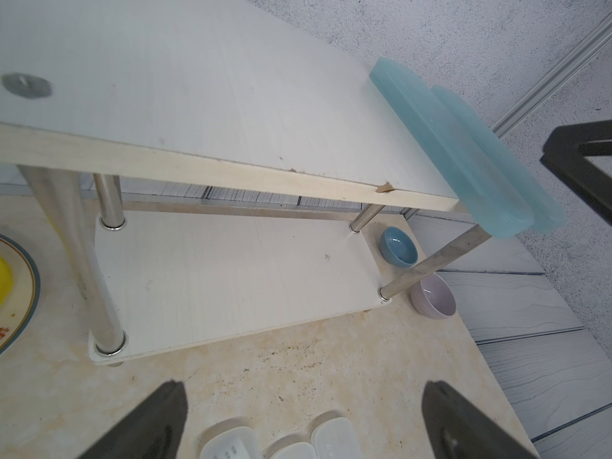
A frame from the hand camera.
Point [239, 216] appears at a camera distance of 45.8 cm.
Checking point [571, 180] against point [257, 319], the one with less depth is point [571, 180].
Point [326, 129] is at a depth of 17.2 cm.
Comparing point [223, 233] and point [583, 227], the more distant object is point [583, 227].
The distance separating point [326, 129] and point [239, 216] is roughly 31.8 cm.
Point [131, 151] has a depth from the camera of 9.3 cm.
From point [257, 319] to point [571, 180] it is 34.7 cm.
